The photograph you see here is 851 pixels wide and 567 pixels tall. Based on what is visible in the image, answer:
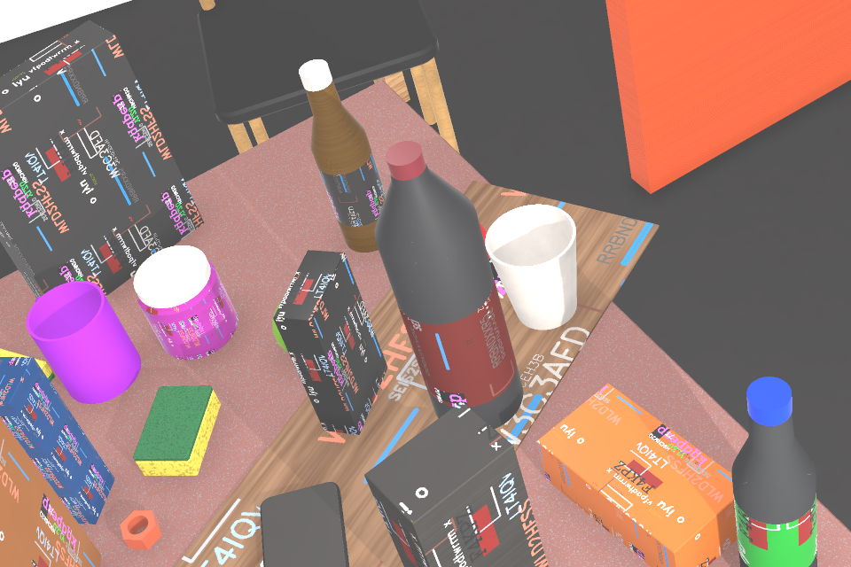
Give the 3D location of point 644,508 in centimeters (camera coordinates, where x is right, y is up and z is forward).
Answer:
(17.8, -18.3, 104.1)

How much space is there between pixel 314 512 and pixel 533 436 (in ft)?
0.701

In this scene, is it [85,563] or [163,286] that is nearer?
[85,563]

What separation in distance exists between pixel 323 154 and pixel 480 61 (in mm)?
1833

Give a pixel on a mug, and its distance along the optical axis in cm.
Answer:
[89, 351], 129.9 cm

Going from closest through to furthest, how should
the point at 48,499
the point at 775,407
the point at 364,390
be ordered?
the point at 775,407 < the point at 48,499 < the point at 364,390

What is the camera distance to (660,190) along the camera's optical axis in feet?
8.672

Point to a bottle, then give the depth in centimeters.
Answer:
(343, 159), 132.4 centimeters

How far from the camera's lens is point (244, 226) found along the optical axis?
4.911ft

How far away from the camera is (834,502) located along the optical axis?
6.734 feet

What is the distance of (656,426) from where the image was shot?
1.095 metres

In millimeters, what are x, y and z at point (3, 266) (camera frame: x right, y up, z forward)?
(-972, 40, 2956)

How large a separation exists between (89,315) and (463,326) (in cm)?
47.4

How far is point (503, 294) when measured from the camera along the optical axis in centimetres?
132.2

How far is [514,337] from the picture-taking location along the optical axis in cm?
127.8

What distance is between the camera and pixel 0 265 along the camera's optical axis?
296.1cm

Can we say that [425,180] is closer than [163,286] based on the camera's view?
Yes

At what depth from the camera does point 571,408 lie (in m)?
1.204

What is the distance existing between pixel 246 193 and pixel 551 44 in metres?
1.692
